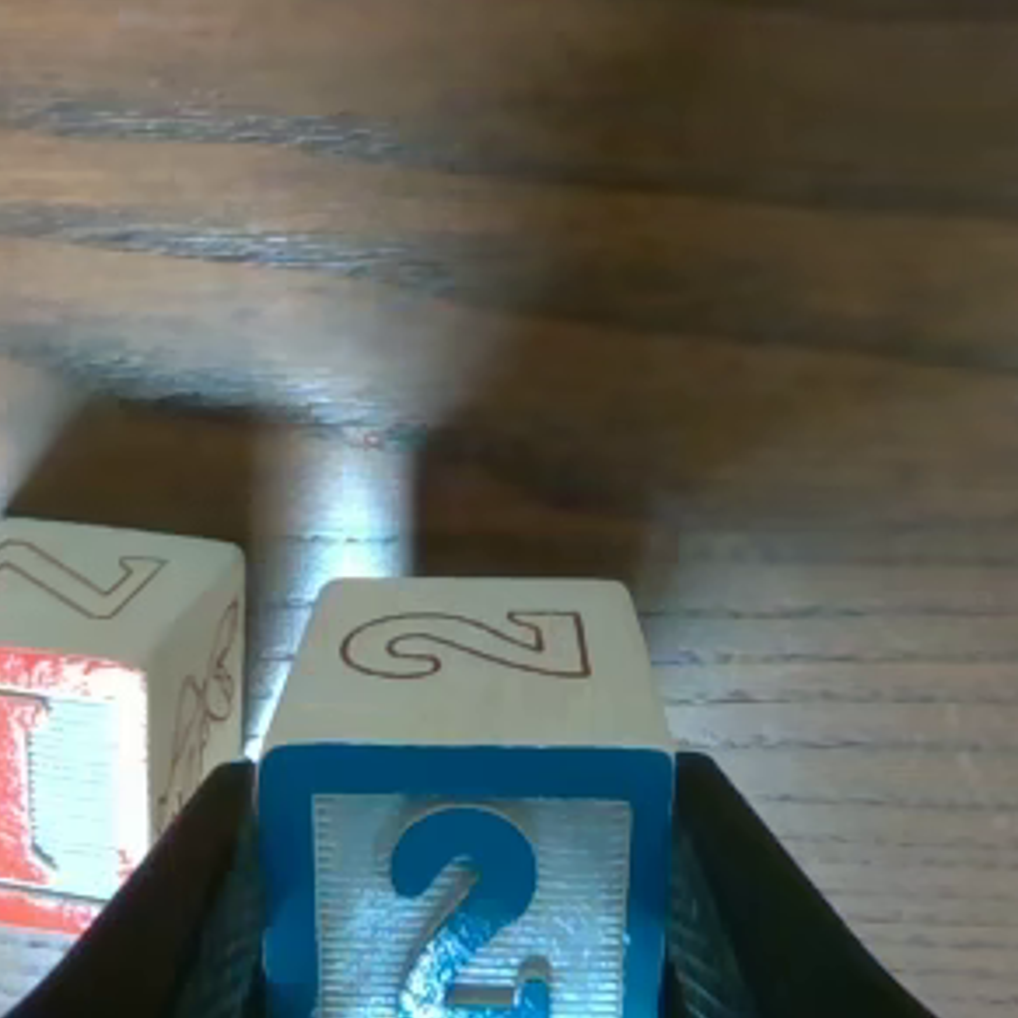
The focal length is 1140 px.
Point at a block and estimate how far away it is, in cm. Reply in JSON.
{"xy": [47, 659], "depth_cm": 10.1}
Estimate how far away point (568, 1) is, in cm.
10.9
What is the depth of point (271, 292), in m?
0.121
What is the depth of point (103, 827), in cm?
10.4
